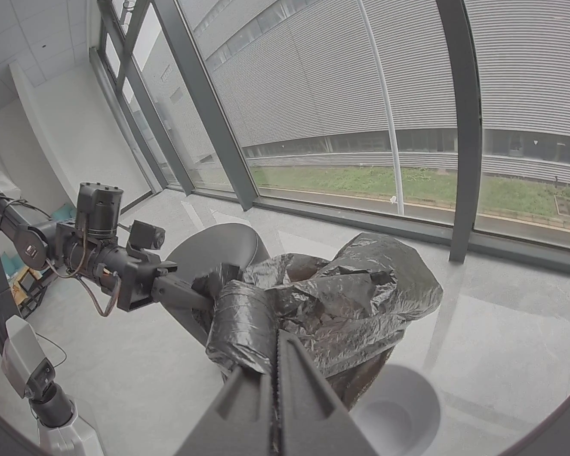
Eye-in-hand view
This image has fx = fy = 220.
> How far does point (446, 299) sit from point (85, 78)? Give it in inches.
198.0 in
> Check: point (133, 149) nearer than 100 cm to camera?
no
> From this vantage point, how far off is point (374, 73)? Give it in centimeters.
63.0 cm
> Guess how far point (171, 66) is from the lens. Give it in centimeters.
142.8 cm
